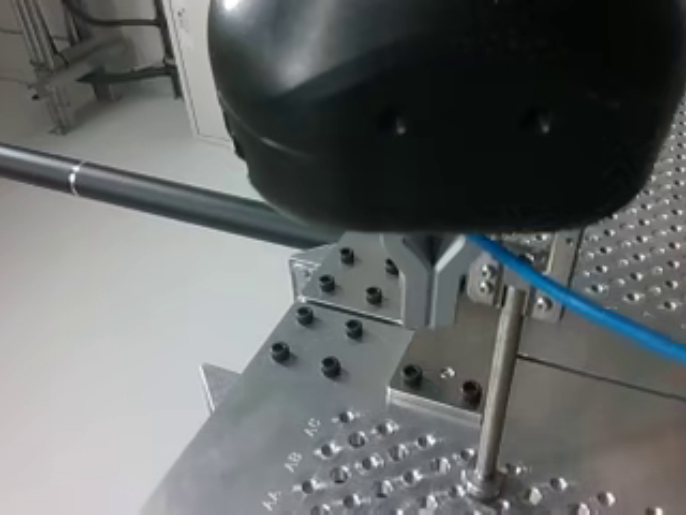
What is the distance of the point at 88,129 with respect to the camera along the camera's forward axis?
79.49 inches

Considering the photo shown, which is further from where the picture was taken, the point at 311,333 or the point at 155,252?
the point at 155,252

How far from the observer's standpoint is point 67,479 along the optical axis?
3.615 ft

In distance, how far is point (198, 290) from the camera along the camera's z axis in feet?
4.728

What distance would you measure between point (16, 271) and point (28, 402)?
40.2cm

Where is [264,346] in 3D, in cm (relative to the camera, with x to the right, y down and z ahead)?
(-4.2, 4.8, 35.0)

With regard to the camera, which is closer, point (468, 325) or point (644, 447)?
point (644, 447)

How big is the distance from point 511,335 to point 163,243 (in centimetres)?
143.3

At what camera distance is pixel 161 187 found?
0.532m

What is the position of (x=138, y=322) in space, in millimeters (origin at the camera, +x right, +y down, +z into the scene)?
(-422, 136, 1371)

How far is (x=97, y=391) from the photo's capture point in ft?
4.071

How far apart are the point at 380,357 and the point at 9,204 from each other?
1649 mm

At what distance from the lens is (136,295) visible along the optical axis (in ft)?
4.710

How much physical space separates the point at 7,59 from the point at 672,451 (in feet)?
8.496

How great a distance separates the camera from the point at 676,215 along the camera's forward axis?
430 millimetres

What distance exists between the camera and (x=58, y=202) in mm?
1722

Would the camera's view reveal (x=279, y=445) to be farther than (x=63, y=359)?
No

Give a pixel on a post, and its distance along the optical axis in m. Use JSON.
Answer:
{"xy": [500, 387], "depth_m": 0.238}
